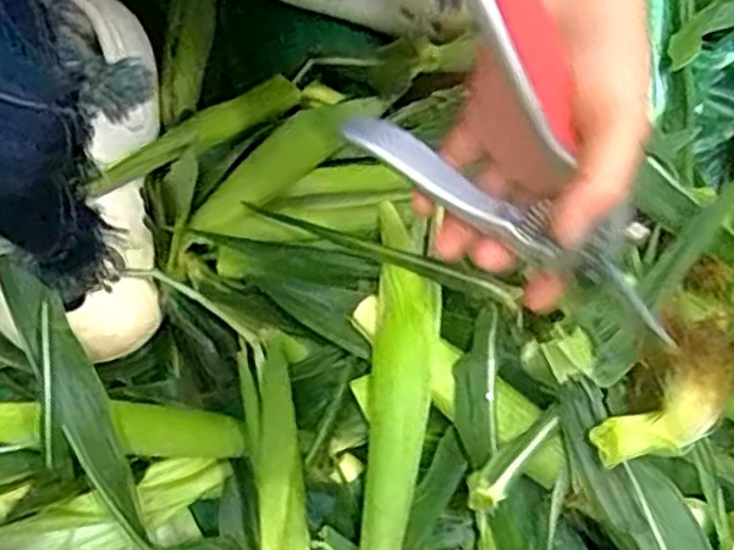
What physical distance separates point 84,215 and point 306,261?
0.161 meters

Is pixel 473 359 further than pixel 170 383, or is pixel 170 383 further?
pixel 170 383

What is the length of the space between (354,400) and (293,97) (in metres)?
0.210

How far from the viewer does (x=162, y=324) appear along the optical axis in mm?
544

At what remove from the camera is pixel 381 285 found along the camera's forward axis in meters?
0.489

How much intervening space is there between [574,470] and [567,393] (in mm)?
41

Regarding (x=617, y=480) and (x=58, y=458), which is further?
(x=58, y=458)

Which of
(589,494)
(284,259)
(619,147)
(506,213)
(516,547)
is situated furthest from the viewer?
(284,259)

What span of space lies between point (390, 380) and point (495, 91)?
0.170 meters

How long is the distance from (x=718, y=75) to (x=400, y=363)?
0.268 meters

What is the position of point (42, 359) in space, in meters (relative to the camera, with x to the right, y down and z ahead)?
(-0.184, 0.048, 0.480)

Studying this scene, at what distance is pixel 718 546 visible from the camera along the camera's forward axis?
40.4 centimetres

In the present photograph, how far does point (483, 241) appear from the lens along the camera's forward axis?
38.1 centimetres

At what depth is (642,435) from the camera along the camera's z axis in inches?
15.30

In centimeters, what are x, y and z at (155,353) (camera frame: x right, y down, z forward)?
(-14.3, 5.4, 56.6)

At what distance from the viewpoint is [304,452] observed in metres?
0.507

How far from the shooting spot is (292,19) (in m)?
0.610

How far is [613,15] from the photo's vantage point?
32.0cm

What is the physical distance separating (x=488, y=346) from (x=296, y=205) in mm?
169

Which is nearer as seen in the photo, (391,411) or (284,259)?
(391,411)

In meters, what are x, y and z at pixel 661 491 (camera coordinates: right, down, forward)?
(0.154, 0.114, 0.416)

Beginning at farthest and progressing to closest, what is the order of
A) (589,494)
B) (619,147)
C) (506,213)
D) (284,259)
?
1. (284,259)
2. (589,494)
3. (506,213)
4. (619,147)

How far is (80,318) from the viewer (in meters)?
0.499
